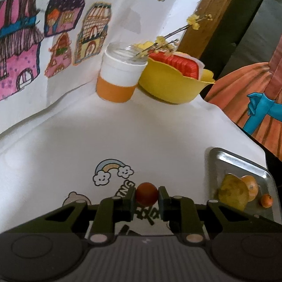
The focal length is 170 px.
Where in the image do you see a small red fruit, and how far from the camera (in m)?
[147,193], 0.134 m

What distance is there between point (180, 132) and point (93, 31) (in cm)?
24.7

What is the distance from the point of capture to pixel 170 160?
10.28 inches

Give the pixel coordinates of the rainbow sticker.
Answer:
(112, 171)

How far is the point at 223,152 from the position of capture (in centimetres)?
31.0

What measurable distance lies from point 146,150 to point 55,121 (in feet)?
0.494

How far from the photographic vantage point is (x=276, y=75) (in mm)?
480

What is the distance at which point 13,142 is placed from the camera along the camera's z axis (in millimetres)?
173

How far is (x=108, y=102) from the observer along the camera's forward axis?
309 millimetres

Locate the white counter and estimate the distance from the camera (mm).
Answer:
[145,130], 291 mm

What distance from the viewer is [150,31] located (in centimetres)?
36.9

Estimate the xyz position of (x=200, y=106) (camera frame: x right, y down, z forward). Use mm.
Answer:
(172, -103, 448)

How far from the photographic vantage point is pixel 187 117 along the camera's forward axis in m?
0.378

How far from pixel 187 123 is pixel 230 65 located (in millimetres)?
447

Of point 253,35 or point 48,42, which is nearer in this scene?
point 48,42

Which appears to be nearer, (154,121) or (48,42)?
(48,42)

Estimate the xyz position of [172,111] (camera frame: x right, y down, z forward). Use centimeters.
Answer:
(7.2, -6.9, 37.0)

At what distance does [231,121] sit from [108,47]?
42.6 centimetres

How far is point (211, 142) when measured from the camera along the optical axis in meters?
0.343

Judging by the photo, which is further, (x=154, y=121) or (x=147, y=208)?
(x=154, y=121)
